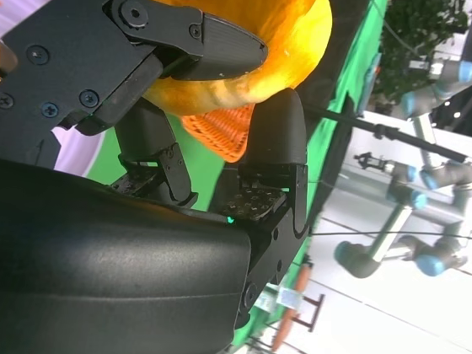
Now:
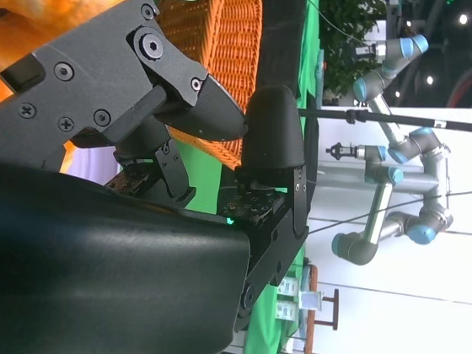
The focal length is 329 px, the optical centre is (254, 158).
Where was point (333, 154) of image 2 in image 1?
[360, 162]
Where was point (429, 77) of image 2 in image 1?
out of view
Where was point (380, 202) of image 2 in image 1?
[394, 223]
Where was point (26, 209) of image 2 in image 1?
on the gripper
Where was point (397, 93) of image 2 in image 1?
[456, 114]
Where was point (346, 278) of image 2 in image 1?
[341, 285]
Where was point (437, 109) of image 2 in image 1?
out of view
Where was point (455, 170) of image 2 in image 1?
out of view
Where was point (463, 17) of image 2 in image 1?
out of view
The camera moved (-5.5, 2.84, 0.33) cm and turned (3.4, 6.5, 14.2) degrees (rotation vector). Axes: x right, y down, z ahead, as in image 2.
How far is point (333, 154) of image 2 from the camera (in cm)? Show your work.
Same point in image 1: (360, 162)
Lens distortion: small
Without the rotation = (360, 162) rotated by (-3.4, -6.5, -14.2) degrees = (321, 160)
Parallax in x = 321 - 333 = -12 px
Pixels from centre = 321 - 254 = 67 px
Depth = (focal length × move right - pixels from centre × move ahead) / parallax = (329 × (-5.5) - 67 × 0.33) / (-12) = (-1809.5 - 22.11) / (-12) = -1831.61 / (-12) = 152.6 cm
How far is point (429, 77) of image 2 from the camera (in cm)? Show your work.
Same point in image 1: out of view, so can't triangulate
Depth ≈ 494.2 cm
